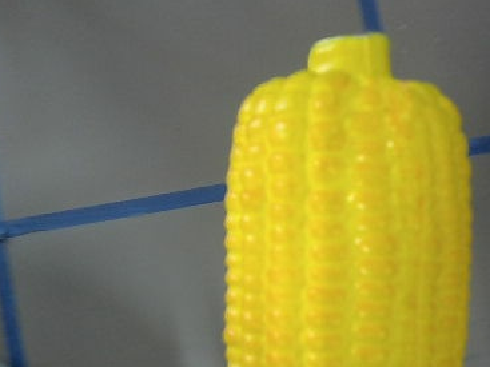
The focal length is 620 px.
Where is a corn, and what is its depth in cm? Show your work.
Location: (347, 223)
Endpoints: (226, 307), (466, 310)
Size in the image = √((466 - 226)² + (310 - 307)²) = 240 px
Real size ≈ 4.8 cm
Distance = focal length · real size / size in the image = 620 · 4.8 / 240 = 12.4 cm
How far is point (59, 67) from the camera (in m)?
0.376
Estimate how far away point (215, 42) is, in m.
0.369
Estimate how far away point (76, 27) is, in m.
0.376
